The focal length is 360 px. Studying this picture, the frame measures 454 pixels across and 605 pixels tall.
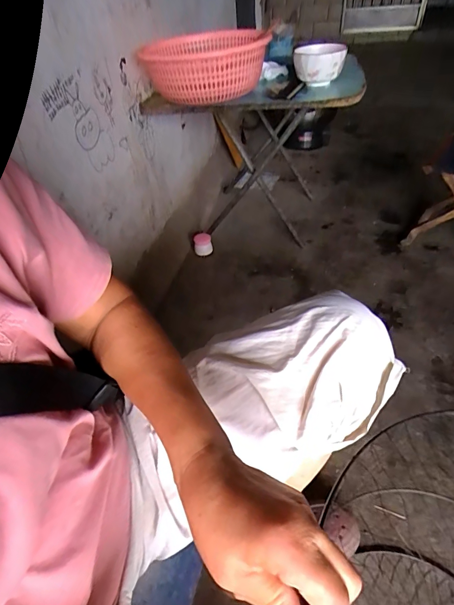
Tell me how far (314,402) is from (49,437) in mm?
247

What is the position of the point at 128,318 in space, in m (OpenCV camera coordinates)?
(-0.096, 0.016, 0.350)

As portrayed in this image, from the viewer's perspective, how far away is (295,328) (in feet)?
1.299

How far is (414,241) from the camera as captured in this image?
1.193 m

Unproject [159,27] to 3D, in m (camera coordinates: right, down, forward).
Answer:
(-0.200, -0.816, 1.065)

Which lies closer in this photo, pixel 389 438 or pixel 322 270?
pixel 389 438

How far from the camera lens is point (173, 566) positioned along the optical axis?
1.524 ft

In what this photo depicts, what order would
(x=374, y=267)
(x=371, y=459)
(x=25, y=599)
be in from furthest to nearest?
1. (x=374, y=267)
2. (x=371, y=459)
3. (x=25, y=599)

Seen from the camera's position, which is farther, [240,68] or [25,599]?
[240,68]

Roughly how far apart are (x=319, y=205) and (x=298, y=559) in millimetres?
1351

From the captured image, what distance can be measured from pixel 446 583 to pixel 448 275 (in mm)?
780

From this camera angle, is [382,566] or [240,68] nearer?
[382,566]

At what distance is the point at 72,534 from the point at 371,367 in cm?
32.3

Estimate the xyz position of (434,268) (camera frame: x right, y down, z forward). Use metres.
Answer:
(0.618, -0.100, 1.071)

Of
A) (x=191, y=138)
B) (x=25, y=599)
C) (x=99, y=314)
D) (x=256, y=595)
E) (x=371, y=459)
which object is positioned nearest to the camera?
(x=256, y=595)

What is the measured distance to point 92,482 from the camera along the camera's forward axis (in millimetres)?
305

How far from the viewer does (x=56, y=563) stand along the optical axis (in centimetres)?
26.0

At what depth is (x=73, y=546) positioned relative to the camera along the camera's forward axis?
27.3cm

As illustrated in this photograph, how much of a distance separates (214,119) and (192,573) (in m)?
1.626

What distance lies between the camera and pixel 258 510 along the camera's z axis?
219 mm

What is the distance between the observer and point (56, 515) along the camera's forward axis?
0.269 m

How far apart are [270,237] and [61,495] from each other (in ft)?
3.620

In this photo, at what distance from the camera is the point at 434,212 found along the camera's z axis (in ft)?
3.821
